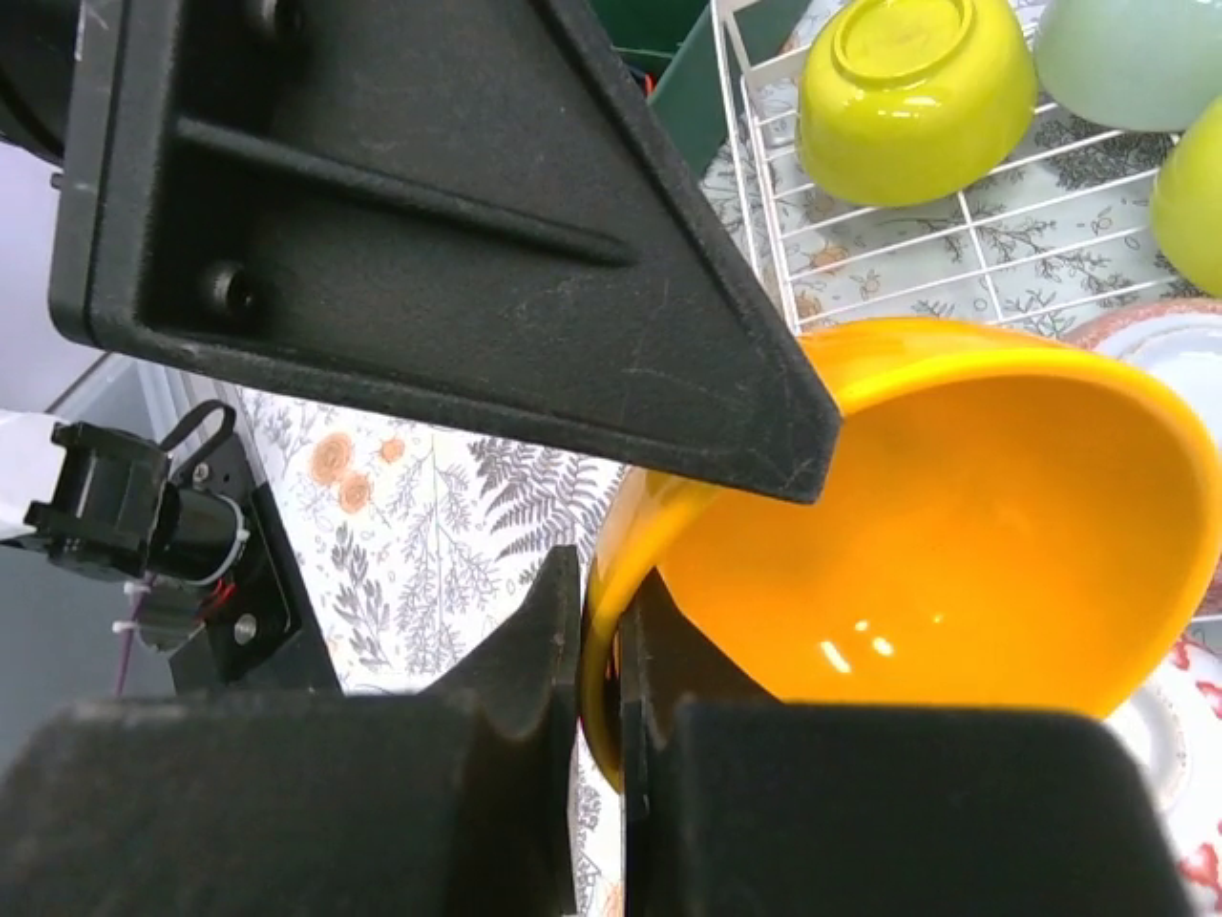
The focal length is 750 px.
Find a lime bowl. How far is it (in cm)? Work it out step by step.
Pixel: (907, 85)
Edges: (799, 104), (1035, 104)
Apparent span = 1035 − 799 = 236 px
Actual span ≈ 10.5 cm
Distance from the camera = focal length × actual span ÷ apparent span = 750 × 10.5 ÷ 236 = 33.4 cm
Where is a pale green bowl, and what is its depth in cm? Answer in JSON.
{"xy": [1137, 58], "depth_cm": 30.2}
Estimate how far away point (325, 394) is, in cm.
8.1
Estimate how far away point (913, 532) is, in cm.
16.6
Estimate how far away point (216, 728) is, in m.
0.03
